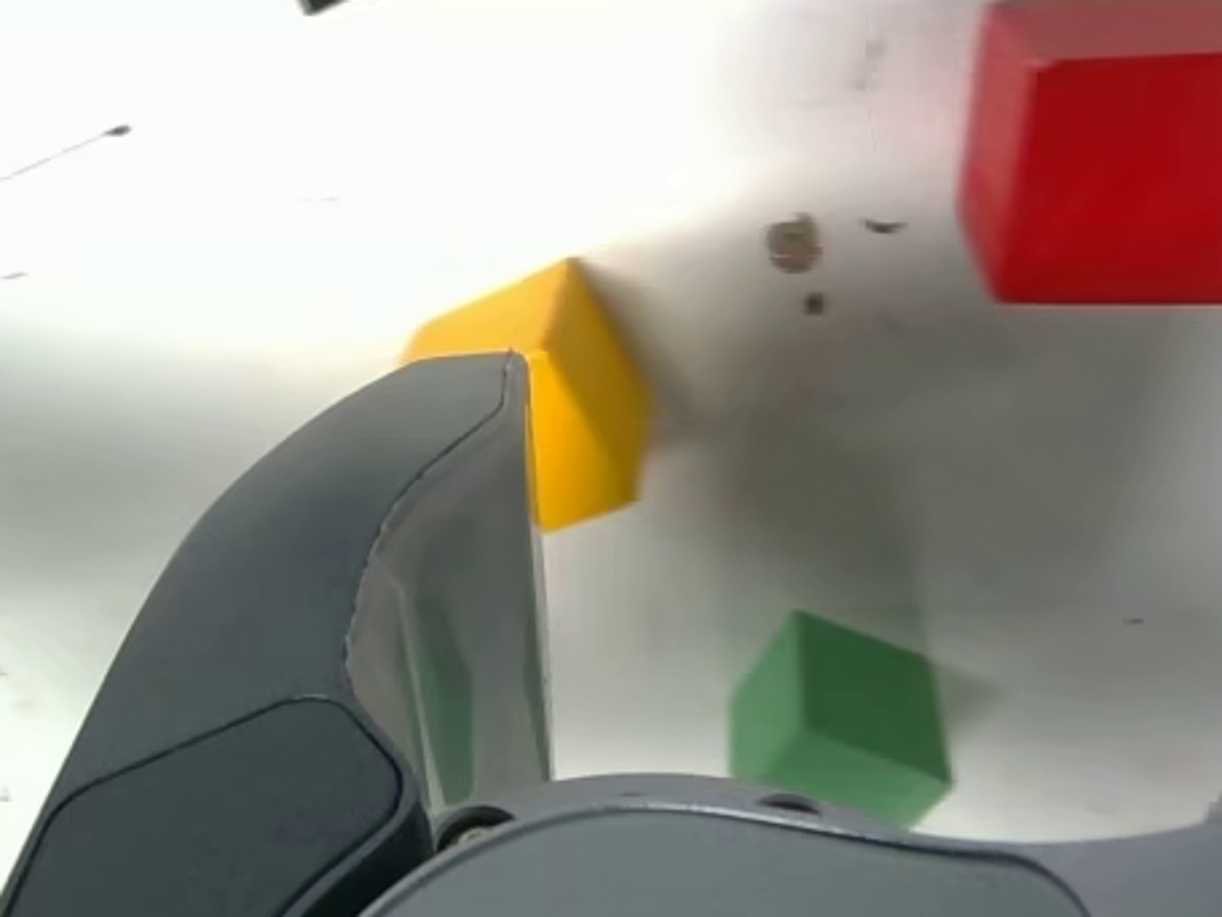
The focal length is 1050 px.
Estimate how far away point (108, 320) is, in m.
0.257
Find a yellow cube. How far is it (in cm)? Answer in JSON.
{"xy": [590, 403], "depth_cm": 20.5}
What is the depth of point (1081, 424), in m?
0.227
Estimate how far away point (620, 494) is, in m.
0.209
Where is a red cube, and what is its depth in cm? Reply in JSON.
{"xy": [1140, 121], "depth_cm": 15.3}
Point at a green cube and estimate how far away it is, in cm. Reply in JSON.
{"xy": [834, 714], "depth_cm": 24.7}
